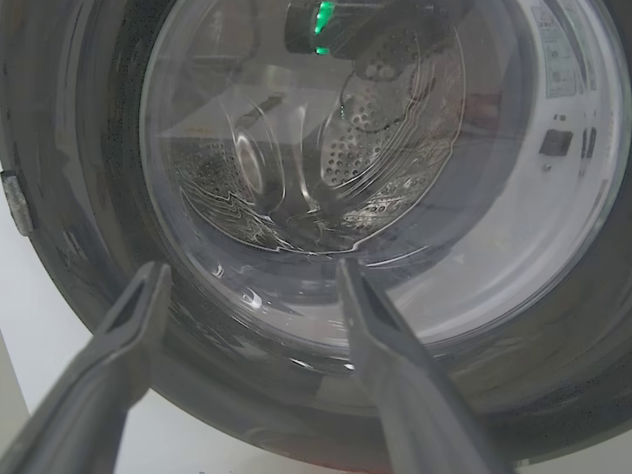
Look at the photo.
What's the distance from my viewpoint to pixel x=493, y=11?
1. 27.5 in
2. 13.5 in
2
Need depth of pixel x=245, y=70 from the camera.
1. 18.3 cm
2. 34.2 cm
2
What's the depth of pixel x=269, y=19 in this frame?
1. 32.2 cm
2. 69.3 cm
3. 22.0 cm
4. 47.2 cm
1
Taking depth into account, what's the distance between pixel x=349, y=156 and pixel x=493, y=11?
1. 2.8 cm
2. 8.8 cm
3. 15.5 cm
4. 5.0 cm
3
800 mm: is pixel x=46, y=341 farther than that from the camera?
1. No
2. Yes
1
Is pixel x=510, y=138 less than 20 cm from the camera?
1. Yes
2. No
2
